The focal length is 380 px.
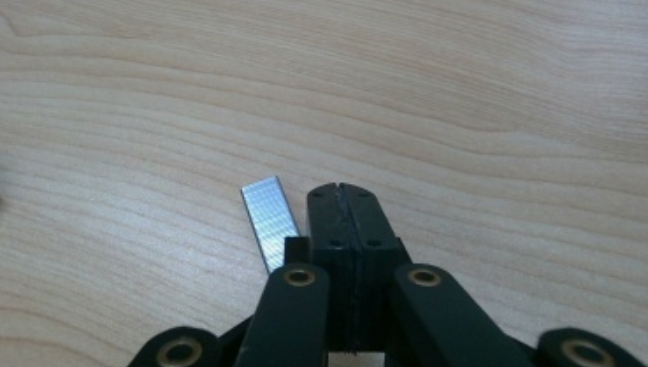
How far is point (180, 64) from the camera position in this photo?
6.35 inches

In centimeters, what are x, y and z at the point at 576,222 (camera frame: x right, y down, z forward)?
(7.8, 1.2, 12.1)

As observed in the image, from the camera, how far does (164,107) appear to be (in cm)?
15.0

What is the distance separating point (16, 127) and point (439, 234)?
0.168m

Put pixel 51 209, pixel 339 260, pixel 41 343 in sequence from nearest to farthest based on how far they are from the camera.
pixel 339 260, pixel 41 343, pixel 51 209

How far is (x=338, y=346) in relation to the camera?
0.076 metres

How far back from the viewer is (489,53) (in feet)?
0.514

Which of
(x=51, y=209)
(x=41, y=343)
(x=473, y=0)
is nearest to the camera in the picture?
(x=41, y=343)

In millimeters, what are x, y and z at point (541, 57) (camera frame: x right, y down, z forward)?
(86, -50, 155)

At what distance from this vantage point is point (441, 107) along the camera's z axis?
144 millimetres

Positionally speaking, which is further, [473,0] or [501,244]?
[473,0]

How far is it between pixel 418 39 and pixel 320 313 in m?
0.136

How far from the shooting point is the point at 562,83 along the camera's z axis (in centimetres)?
14.8

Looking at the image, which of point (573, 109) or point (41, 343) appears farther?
point (573, 109)

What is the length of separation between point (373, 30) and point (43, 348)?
6.51 inches

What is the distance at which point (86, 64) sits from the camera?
16.4 cm

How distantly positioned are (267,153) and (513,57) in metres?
0.105

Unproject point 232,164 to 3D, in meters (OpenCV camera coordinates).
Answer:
(-0.033, -0.007, 0.136)

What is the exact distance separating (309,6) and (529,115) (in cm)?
10.4

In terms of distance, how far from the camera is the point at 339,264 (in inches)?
2.96

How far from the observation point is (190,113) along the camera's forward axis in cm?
14.8

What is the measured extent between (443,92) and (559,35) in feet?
0.188

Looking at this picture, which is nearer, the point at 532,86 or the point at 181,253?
the point at 181,253
